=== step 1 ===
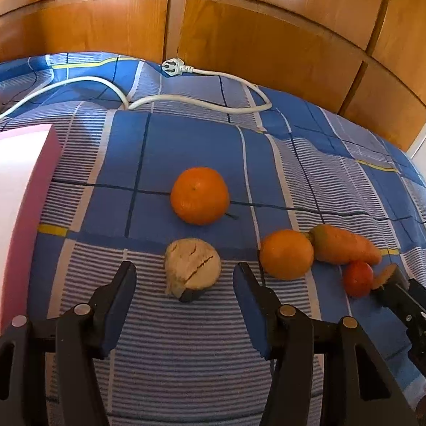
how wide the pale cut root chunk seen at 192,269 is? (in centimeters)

3.1 cm

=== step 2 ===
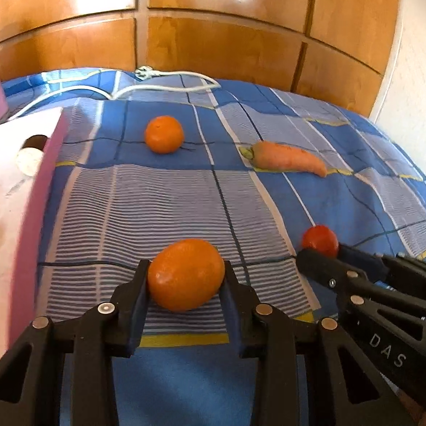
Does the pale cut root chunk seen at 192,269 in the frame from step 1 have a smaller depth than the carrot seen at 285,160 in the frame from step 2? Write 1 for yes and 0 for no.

1

